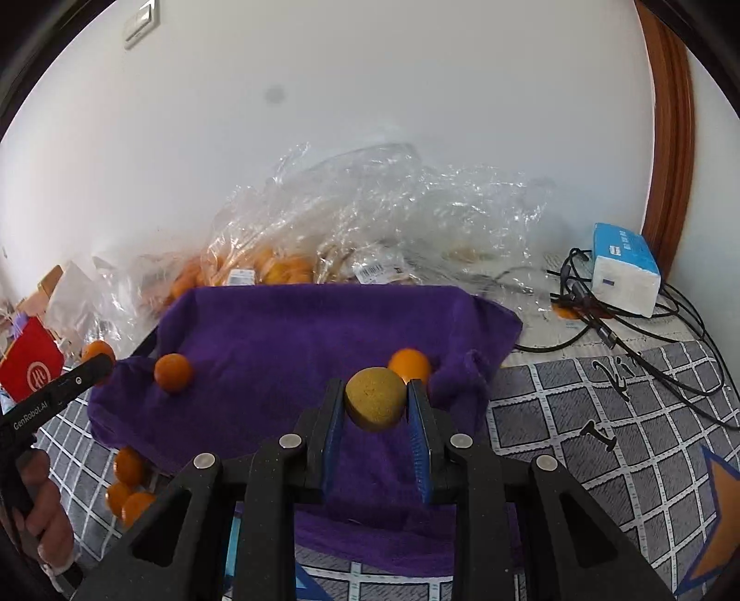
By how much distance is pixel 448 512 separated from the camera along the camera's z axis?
0.105 metres

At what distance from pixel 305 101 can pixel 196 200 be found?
237 mm

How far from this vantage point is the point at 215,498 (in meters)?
0.053

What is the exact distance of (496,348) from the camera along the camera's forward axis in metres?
0.223

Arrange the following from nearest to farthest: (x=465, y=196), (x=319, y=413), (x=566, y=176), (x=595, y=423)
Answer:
(x=319, y=413), (x=595, y=423), (x=465, y=196), (x=566, y=176)

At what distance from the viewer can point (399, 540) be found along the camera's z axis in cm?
9.7

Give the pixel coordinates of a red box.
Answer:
[30,370]

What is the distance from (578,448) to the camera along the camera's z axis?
5.40 inches

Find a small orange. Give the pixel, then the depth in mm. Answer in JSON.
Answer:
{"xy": [412, 364], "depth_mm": 188}

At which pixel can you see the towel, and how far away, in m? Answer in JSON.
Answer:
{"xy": [287, 333], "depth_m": 0.272}

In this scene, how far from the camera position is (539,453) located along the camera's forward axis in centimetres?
14.6

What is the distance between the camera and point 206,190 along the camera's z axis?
0.359m

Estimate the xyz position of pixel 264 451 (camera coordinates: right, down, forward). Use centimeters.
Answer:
(-3.2, 3.9, 7.0)

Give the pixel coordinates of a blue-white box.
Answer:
(625, 268)

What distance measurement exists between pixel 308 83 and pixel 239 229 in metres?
0.219

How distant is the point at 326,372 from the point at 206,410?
111 millimetres

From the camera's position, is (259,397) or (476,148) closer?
(259,397)

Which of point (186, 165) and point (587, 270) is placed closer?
point (587, 270)

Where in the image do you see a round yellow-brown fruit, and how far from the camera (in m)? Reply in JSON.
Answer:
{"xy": [376, 402], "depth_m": 0.102}

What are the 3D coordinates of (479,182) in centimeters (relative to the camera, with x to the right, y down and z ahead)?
(10.7, -13.6, 25.8)

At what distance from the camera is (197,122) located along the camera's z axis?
0.950 feet

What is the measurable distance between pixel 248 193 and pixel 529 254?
14.07 inches
